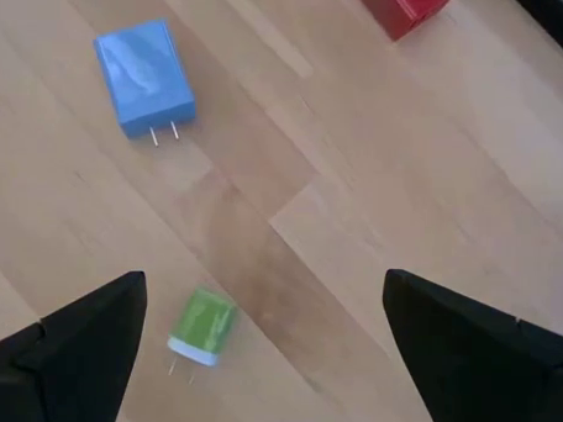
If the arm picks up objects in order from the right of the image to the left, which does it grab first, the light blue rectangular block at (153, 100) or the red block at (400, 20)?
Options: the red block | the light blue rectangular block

the red block

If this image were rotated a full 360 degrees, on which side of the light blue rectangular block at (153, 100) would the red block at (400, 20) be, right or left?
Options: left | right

right

